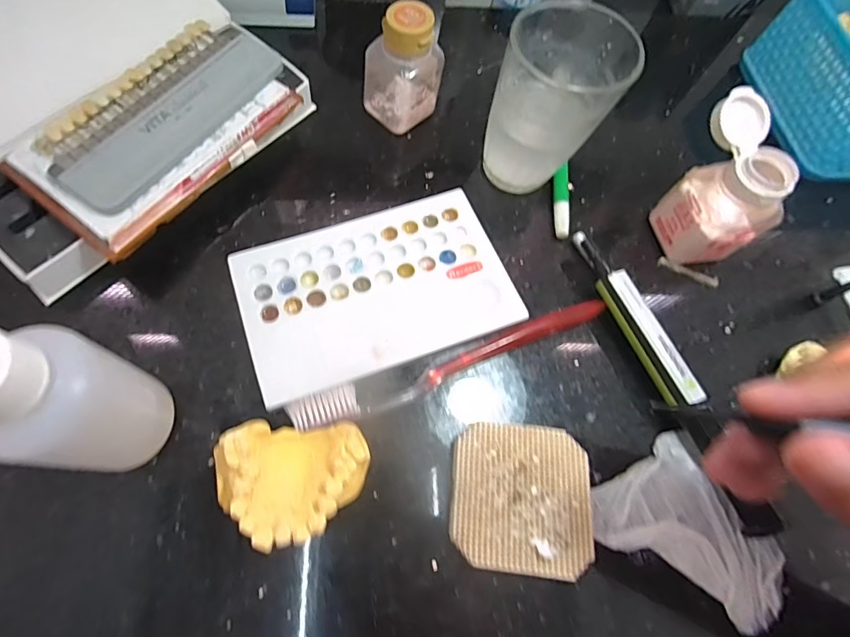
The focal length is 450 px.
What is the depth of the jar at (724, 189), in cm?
26.4
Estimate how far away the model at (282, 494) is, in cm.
21.0
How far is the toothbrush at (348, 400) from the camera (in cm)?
24.8
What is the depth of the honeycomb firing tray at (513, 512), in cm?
22.3
